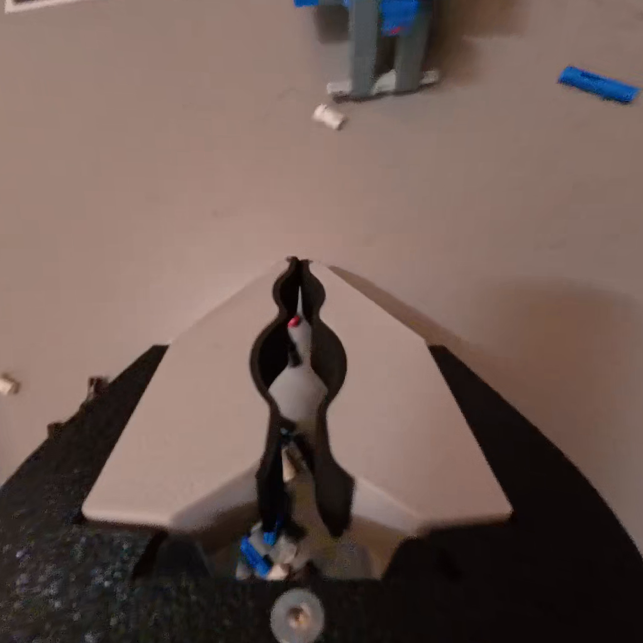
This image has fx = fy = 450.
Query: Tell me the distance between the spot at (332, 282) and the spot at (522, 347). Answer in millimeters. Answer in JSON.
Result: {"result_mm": 79}
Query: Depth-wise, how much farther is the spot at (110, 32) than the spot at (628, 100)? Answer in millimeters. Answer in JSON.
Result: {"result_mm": 27}
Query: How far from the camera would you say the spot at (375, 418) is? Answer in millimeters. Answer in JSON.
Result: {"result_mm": 81}
